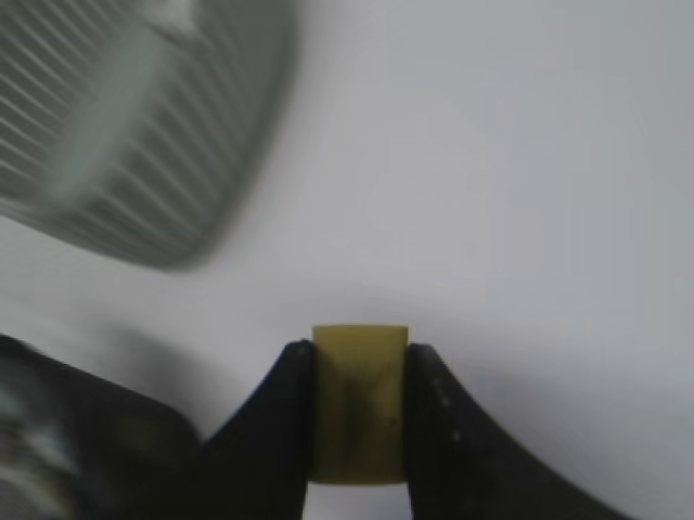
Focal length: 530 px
**Looking at the small tan block eraser, how wide is it?**
Roughly 1.8 cm

**How big is the small tan block eraser along its longest side?**
Roughly 3.2 cm

**From where this photo was taken, how far away is the small tan block eraser?**
Roughly 10.9 cm

